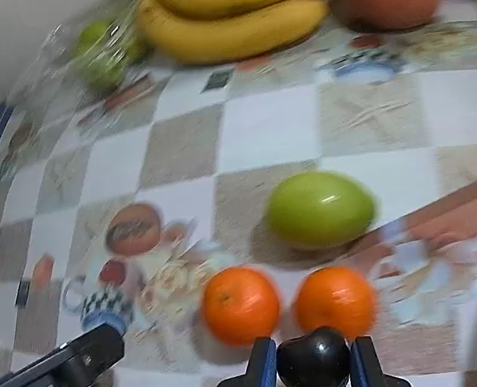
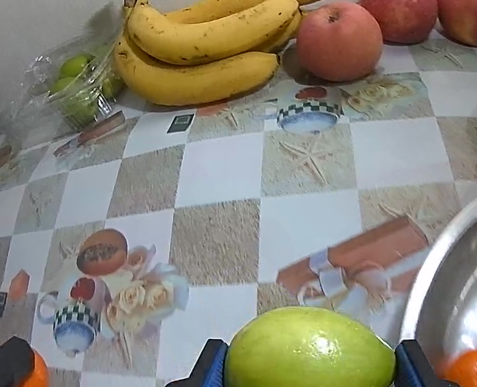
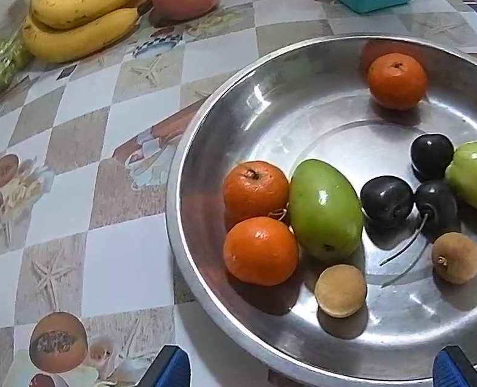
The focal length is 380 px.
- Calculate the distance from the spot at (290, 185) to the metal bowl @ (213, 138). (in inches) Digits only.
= 2.5
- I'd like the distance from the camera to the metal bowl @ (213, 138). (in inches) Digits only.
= 9.1
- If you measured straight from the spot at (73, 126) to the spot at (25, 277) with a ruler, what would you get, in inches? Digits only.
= 5.5
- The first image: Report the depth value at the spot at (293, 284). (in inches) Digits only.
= 7.4
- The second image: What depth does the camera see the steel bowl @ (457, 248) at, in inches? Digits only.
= 6.7
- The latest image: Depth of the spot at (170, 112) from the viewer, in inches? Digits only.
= 11.4
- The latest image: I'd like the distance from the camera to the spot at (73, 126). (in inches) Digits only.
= 12.5
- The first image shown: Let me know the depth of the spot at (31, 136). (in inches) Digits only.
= 16.2
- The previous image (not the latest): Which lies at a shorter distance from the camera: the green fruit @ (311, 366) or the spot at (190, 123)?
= green fruit @ (311, 366)
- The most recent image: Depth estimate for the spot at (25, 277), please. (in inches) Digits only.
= 9.6
